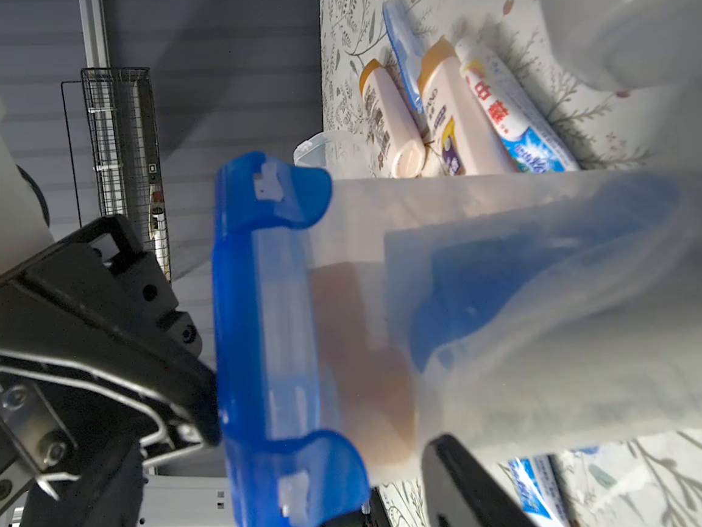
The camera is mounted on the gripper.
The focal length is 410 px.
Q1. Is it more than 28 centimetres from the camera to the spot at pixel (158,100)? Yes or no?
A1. Yes

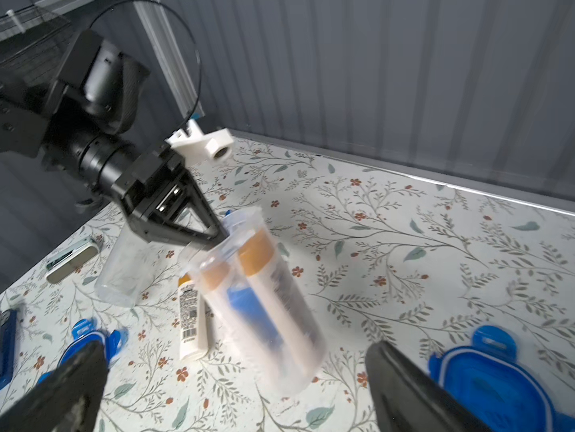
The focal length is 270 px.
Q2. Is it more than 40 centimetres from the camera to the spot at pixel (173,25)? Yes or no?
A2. Yes

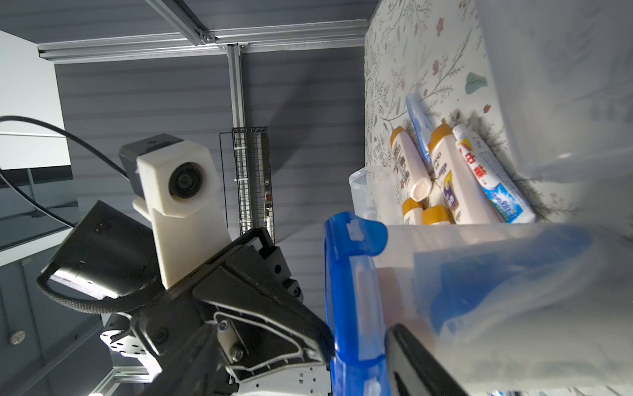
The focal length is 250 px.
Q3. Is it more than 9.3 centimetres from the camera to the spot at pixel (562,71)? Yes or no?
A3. Yes

